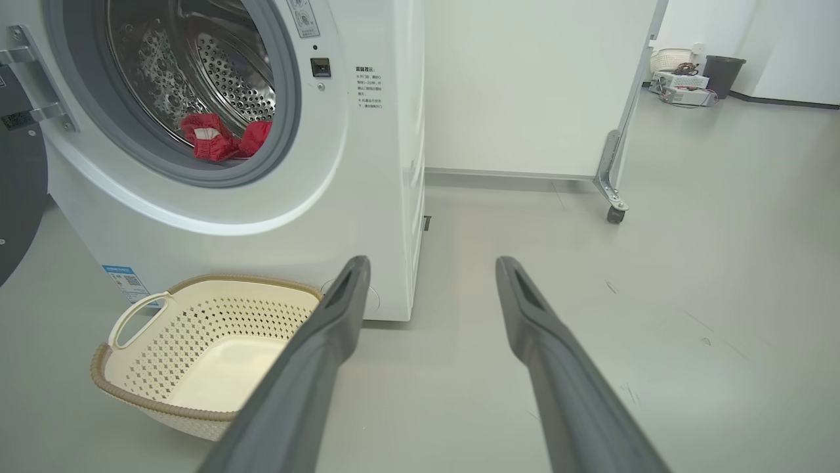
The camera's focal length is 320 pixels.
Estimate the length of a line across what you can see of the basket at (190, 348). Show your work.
True size ≈ 23.4 cm
Opposite edges: (144, 411), (244, 277)
Apparent size = √((244 − 144)² + (411 − 277)²) = 167 px
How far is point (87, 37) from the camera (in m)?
0.398
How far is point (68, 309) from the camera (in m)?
0.679
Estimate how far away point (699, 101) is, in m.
2.367
